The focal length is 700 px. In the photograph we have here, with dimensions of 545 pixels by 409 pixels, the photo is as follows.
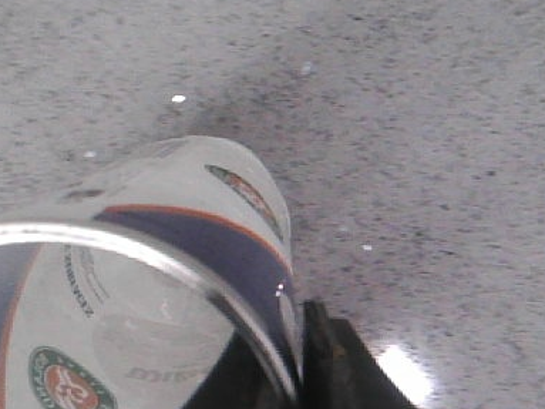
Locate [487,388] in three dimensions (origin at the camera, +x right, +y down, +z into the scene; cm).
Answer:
(9.3, 8.0, 30.1)

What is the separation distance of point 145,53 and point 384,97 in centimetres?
11.3

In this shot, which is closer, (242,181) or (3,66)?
(242,181)

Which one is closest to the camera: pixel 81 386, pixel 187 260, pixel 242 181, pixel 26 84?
pixel 187 260

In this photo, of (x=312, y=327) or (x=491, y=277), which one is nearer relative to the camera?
(x=312, y=327)

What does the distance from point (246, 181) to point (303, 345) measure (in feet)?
0.377

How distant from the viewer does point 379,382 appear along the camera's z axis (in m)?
0.096

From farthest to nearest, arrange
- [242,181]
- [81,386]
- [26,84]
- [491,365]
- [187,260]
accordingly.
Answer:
[26,84] > [491,365] > [242,181] > [81,386] > [187,260]

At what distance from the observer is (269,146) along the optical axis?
1.048 feet

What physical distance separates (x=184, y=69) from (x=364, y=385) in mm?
253

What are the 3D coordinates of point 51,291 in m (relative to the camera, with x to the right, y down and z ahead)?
(-0.051, 0.020, 0.162)

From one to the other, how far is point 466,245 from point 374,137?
64mm

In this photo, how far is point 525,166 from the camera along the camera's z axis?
0.320 meters

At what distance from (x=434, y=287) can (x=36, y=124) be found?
19.4 centimetres

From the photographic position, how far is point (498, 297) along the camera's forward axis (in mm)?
308

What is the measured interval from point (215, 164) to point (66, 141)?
0.135 metres

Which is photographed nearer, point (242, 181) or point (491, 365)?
point (242, 181)

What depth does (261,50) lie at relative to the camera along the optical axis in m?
0.328

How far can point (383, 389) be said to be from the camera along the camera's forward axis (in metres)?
0.094

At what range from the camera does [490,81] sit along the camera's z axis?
32.7 cm

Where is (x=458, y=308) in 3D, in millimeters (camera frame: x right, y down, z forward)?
(83, 46, 307)

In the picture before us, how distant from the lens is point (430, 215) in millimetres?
314

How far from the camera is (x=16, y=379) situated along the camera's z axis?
15.1 cm
